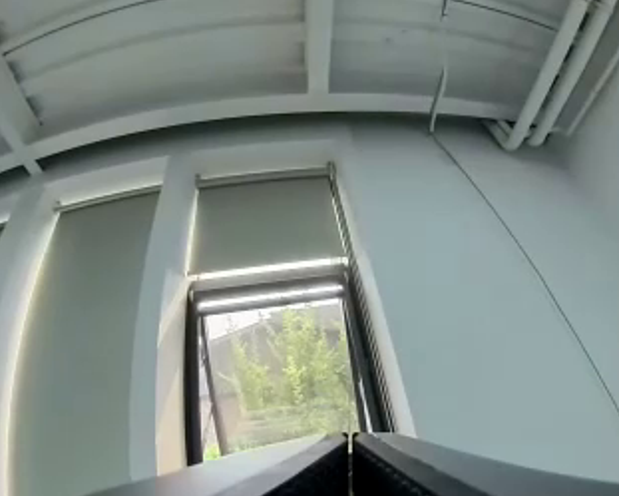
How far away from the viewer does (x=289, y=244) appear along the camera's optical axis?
1417 millimetres

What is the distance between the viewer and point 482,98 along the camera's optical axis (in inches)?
63.99

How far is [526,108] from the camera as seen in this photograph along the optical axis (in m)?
1.388

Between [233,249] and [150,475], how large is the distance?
3.137 feet

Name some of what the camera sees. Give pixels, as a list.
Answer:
- window (281,371)

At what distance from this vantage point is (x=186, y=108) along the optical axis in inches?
57.34

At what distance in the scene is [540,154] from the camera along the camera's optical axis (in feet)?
5.315

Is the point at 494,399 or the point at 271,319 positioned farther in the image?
the point at 271,319

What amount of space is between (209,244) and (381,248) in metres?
0.803

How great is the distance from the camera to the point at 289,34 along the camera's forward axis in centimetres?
138.2

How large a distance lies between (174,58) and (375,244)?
1368 mm

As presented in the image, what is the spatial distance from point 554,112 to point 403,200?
119.3 cm

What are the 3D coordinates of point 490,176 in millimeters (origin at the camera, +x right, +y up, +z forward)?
(958, 412, 1439)

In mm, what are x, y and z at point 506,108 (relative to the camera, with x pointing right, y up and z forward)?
(1161, 893, 1542)

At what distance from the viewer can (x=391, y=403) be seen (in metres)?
0.970

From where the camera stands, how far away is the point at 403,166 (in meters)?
1.449

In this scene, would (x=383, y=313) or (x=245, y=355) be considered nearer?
(x=383, y=313)

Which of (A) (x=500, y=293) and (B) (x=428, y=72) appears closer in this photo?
(A) (x=500, y=293)
